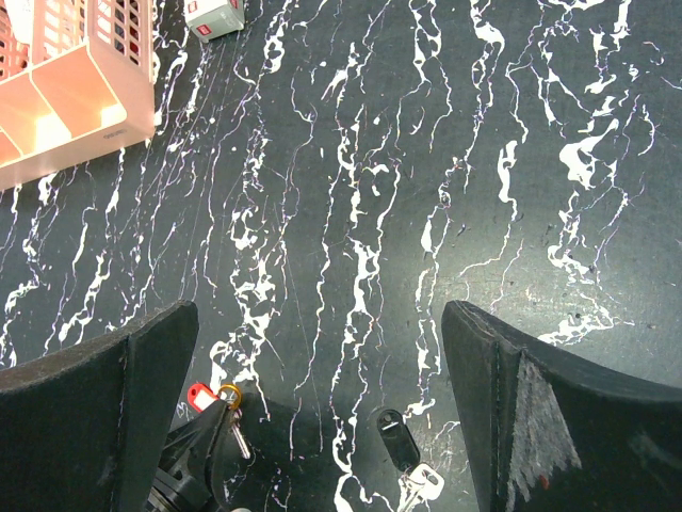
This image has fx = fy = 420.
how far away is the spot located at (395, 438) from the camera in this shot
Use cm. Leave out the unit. 33.4
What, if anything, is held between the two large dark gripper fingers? Nothing
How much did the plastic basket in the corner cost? The photo can't show what the basket cost.
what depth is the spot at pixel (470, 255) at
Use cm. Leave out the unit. 34.0
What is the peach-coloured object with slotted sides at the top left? A plastic basket
